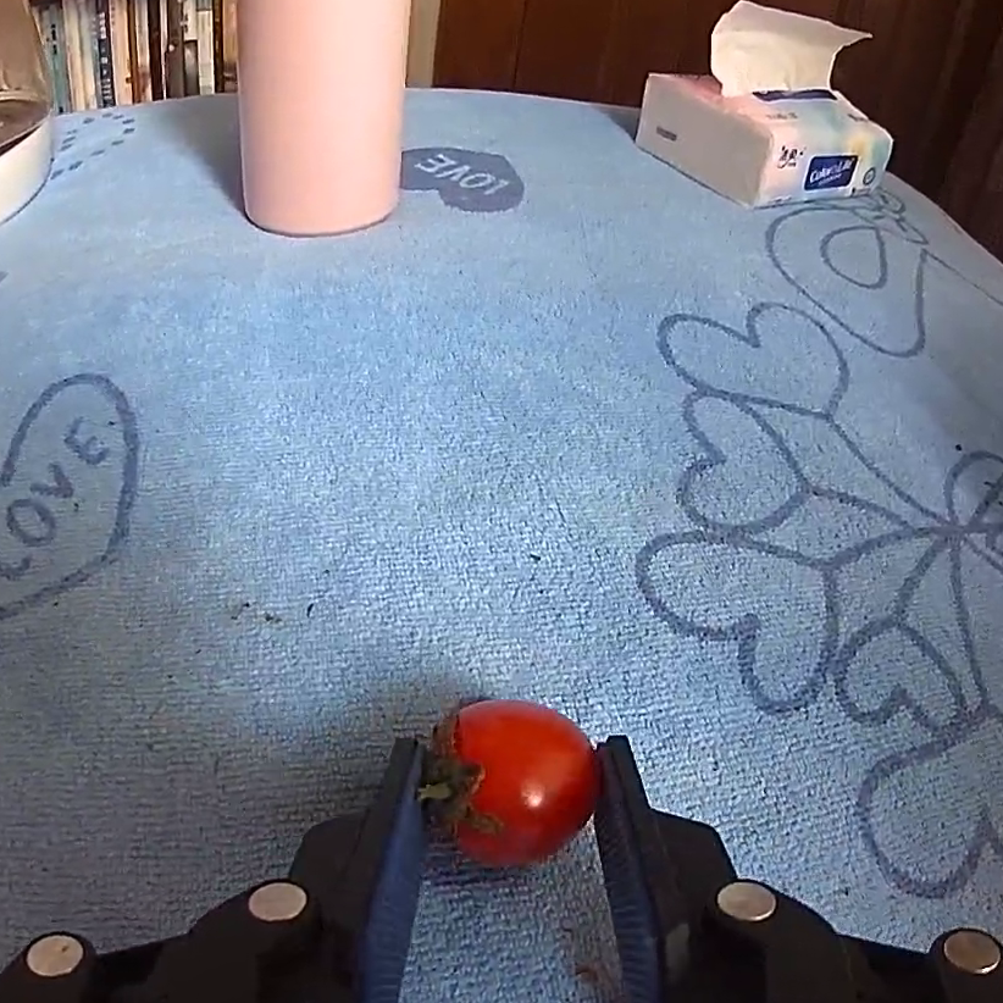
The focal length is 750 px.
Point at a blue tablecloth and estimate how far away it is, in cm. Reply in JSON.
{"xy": [300, 520], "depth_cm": 16.5}
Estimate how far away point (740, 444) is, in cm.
20.2
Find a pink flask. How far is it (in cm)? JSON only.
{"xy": [325, 20], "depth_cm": 19.4}
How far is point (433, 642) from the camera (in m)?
0.150
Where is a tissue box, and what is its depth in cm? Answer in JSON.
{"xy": [764, 129], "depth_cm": 30.0}
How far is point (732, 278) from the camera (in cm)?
26.5
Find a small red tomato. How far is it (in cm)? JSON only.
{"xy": [520, 801], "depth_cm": 10.6}
